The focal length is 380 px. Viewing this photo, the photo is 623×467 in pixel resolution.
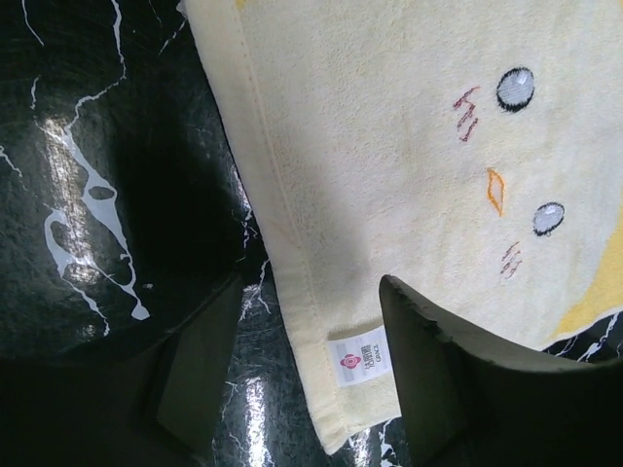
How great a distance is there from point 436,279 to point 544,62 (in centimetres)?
10.9

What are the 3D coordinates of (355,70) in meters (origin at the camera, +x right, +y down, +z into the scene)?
(0.016, -0.062, 0.140)

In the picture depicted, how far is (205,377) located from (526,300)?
0.19 meters

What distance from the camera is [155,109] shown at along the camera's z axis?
0.12 meters

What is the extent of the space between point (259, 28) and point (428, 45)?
0.07m

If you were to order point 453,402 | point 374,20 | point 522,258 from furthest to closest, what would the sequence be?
point 522,258
point 374,20
point 453,402

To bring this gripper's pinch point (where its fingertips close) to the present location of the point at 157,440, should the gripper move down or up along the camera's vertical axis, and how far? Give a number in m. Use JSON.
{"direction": "down", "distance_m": 0.022}

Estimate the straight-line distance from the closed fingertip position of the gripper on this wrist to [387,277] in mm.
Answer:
34

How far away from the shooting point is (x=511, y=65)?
6.32 inches

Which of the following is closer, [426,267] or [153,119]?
[153,119]

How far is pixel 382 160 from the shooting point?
0.510 ft

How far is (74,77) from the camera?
113 mm

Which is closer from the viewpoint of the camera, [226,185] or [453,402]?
[453,402]

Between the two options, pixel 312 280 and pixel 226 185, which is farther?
pixel 312 280

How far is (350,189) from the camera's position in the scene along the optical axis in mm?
155

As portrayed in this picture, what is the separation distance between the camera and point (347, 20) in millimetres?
133

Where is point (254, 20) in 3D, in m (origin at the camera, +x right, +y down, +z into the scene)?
(-0.019, -0.071, 0.124)

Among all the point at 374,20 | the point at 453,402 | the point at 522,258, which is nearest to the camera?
the point at 453,402

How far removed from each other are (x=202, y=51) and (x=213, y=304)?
0.08 m

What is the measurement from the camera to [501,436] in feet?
0.20

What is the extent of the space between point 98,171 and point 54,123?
18 mm

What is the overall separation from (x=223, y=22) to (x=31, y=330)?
124 millimetres

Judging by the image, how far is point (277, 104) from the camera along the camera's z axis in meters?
0.14

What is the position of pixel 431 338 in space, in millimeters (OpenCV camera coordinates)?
(29, 25, 93)

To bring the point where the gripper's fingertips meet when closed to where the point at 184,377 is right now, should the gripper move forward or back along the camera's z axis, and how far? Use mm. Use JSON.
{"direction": "back", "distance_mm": 58}

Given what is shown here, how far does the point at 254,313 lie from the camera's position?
0.16 meters

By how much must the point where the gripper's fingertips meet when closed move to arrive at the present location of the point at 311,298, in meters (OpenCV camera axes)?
(0.001, 0.008, 0.018)
